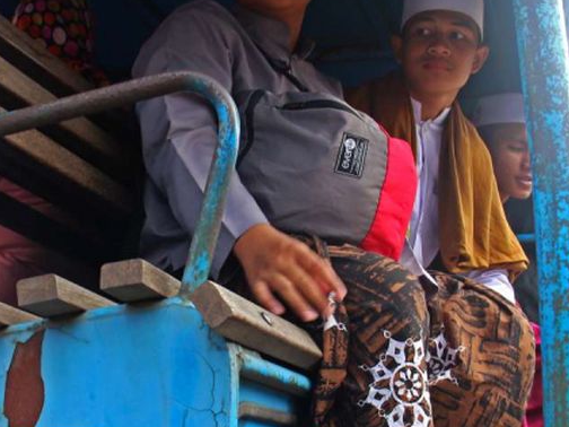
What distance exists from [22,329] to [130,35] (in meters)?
1.82

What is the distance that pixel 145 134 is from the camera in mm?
2020

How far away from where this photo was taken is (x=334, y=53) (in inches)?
131

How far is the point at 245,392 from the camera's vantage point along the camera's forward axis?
5.20 ft

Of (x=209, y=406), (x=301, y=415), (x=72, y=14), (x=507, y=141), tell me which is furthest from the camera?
(x=507, y=141)

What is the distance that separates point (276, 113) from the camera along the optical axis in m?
2.10

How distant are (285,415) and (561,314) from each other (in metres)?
0.64

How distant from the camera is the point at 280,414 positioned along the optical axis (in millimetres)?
1734

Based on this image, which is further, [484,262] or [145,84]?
[484,262]

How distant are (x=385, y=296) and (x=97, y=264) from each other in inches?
37.0

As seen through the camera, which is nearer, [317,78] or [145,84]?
[145,84]

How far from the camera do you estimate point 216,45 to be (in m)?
2.21

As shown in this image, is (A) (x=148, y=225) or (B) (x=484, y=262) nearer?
(A) (x=148, y=225)

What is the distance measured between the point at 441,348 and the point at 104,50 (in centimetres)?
159

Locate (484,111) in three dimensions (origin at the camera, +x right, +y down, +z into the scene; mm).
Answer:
(621, -315, 3276)

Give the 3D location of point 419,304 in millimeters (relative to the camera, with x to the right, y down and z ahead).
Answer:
(254, 173, 1951)

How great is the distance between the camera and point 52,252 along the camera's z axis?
231cm

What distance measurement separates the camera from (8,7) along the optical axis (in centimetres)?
310

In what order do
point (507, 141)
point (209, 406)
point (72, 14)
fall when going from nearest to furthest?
point (209, 406) → point (72, 14) → point (507, 141)

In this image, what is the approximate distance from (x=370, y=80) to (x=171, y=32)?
1018 mm

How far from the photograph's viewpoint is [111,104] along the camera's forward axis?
1.62 metres

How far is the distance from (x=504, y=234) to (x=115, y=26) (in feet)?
4.34

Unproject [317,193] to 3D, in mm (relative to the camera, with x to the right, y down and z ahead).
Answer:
(65, -38, 2058)
